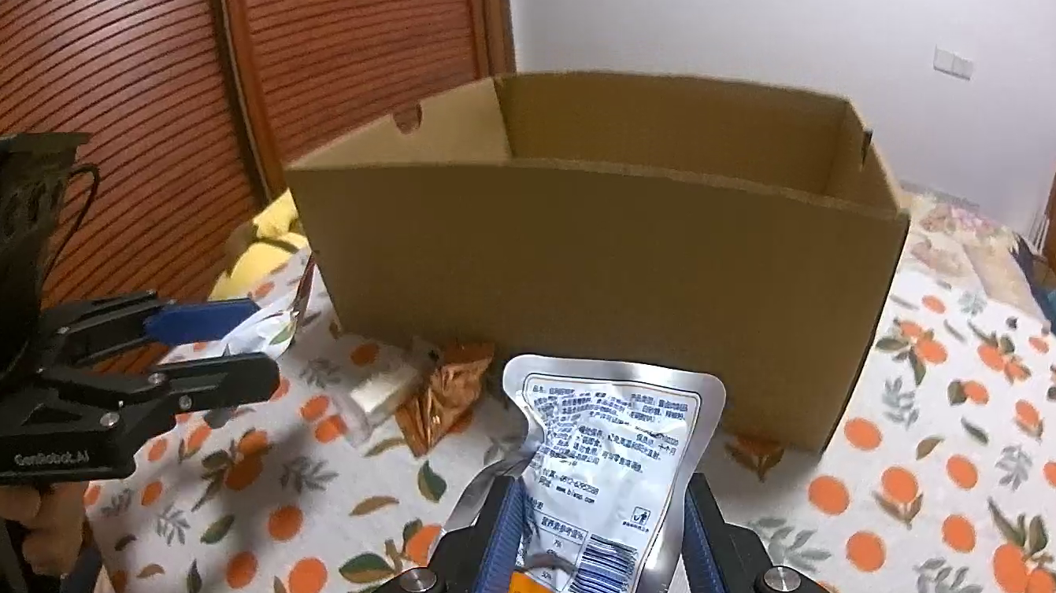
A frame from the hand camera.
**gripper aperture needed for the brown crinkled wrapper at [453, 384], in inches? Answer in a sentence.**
The span of the brown crinkled wrapper at [453, 384] from edge to edge is 1.0 in.

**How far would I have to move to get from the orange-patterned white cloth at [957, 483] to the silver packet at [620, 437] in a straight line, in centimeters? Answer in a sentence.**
The actual distance between the orange-patterned white cloth at [957, 483] and the silver packet at [620, 437] is close to 18.8 cm.

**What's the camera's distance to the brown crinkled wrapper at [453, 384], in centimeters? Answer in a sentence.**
Looking through the camera, the brown crinkled wrapper at [453, 384] is about 23.2 cm away.

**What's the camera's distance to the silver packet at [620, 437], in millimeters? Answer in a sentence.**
In camera coordinates, the silver packet at [620, 437] has a depth of 122 mm.

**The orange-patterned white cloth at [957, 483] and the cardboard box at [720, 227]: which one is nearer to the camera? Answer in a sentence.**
When the orange-patterned white cloth at [957, 483] and the cardboard box at [720, 227] are compared by distance to the camera, the closer is the cardboard box.

